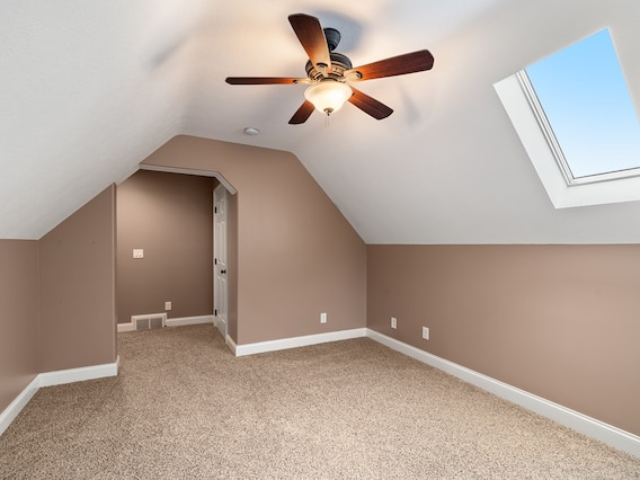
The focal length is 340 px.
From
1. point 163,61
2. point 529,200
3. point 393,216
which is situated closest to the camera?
point 163,61

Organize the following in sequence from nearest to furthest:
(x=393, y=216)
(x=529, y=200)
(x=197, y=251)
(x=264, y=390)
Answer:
(x=529, y=200) → (x=264, y=390) → (x=393, y=216) → (x=197, y=251)

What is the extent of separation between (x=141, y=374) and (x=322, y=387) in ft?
5.63

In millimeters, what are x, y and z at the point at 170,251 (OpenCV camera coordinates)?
(-2185, 174, 4919)

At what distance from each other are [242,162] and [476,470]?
330 cm

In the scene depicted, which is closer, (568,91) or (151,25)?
(151,25)

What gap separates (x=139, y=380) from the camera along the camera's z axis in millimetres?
3028

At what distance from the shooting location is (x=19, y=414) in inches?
94.5

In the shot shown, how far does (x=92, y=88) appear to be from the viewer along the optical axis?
146 cm

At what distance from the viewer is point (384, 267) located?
416 cm

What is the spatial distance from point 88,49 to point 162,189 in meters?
3.96

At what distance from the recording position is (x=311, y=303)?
4.14 meters

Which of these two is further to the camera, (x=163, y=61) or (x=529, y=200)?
(x=529, y=200)

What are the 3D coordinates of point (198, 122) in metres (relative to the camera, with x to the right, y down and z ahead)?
(-1.11, -1.07, 3.07)

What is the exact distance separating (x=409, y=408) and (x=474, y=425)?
1.47 feet

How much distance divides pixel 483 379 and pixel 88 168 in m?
3.47

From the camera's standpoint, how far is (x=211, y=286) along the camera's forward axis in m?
5.16

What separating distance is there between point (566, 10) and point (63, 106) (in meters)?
2.16

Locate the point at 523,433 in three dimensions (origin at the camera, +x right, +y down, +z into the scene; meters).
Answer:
(1.33, 1.26, 2.22)

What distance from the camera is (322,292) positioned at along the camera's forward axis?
4.21 meters

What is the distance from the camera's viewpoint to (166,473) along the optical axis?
181 centimetres

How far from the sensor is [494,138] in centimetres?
214

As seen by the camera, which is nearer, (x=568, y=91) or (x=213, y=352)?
(x=568, y=91)
